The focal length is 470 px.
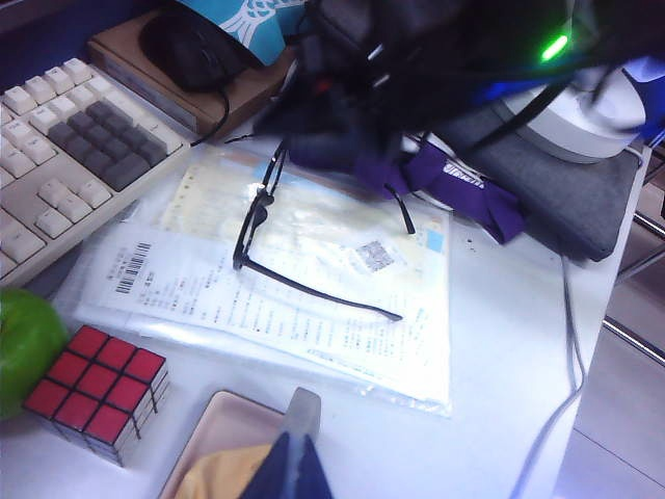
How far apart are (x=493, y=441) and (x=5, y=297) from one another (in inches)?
14.13

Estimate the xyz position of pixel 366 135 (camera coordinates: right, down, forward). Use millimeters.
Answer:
(15, -71, 292)

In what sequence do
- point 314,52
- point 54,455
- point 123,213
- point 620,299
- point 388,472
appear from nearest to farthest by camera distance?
point 314,52, point 54,455, point 388,472, point 123,213, point 620,299

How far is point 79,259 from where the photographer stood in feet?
1.238

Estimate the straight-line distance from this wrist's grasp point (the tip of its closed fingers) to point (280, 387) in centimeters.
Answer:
27.8

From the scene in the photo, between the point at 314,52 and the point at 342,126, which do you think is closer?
the point at 314,52

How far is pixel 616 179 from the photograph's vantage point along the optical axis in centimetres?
55.1

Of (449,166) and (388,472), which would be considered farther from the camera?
(449,166)

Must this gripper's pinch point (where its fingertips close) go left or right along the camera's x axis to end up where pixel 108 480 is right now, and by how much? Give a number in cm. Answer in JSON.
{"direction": "left", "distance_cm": 14.0}

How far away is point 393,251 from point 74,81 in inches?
12.78

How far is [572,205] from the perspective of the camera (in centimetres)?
49.1

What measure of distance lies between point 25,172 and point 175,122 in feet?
0.536

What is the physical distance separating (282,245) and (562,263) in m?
0.298

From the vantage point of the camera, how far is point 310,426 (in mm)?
277

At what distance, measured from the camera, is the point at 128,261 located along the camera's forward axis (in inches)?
15.11

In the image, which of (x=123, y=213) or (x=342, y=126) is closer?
(x=342, y=126)

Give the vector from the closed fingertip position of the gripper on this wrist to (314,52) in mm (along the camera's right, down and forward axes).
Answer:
(-4, -136, 140)

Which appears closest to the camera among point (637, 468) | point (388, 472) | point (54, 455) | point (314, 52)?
point (314, 52)

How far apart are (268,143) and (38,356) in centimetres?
29.9

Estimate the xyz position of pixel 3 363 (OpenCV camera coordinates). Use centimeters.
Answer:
(-19.2, 6.4, 26.8)

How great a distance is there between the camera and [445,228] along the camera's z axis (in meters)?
0.487

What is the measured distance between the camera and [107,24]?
501 millimetres

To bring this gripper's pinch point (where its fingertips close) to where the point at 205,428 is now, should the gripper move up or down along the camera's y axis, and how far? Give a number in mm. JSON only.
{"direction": "down", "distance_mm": 87}

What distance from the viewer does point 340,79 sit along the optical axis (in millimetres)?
254

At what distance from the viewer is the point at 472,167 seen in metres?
0.494

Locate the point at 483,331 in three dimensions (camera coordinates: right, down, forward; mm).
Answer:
(130, 74, 431)

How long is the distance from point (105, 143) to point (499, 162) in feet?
1.215
